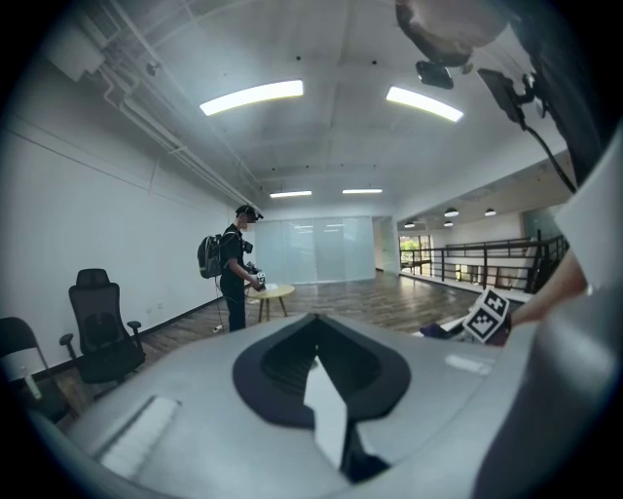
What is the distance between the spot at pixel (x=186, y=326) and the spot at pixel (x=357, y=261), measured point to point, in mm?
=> About 4502 mm, straight-line.
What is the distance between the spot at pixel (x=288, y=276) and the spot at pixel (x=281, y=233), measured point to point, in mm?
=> About 1372 mm, straight-line.
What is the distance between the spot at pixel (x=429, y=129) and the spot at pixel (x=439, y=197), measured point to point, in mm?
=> About 1541 mm, straight-line.
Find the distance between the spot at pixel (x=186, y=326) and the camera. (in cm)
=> That's 164.2 cm.
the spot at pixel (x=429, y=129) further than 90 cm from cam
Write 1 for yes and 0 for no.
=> 1
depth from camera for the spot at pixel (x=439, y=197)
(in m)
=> Around 2.727 m.
